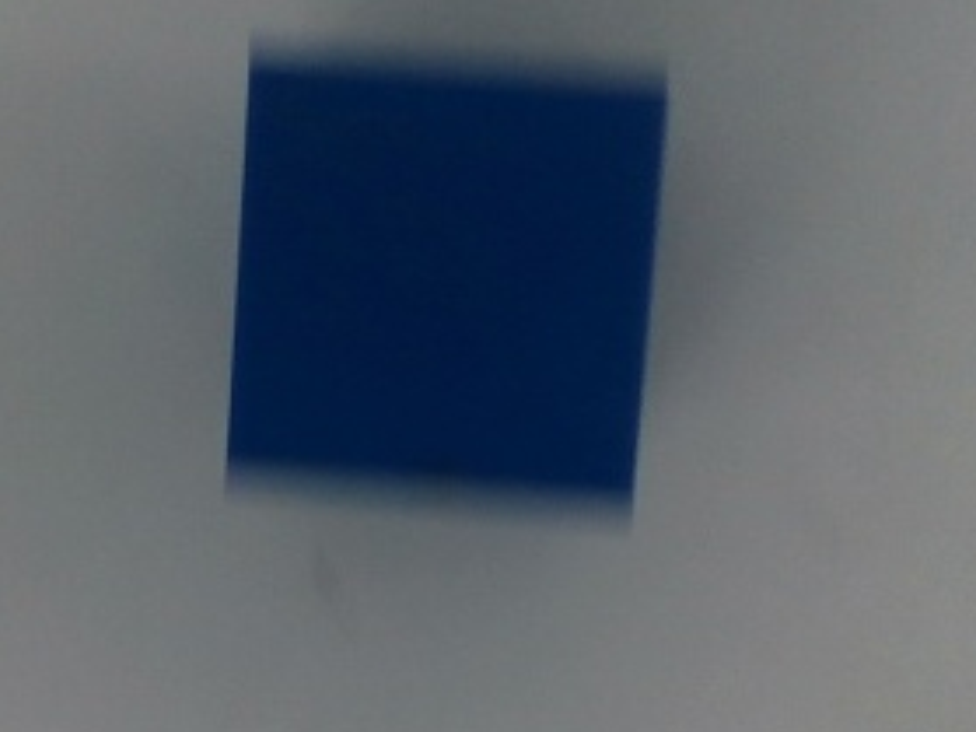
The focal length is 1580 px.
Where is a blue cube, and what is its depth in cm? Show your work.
Position in the image: (449, 187)
Opposite edges: (237, 264), (649, 291)
Size in pixels = √((649 - 237)² + (291 - 264)²) = 413 px
Real size ≈ 5.0 cm
Distance from the camera = focal length · real size / size in pixels = 1580 · 5.0 / 413 = 19.1 cm
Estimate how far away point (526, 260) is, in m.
0.191
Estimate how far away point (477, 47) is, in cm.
23.4
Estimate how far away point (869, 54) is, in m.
0.232
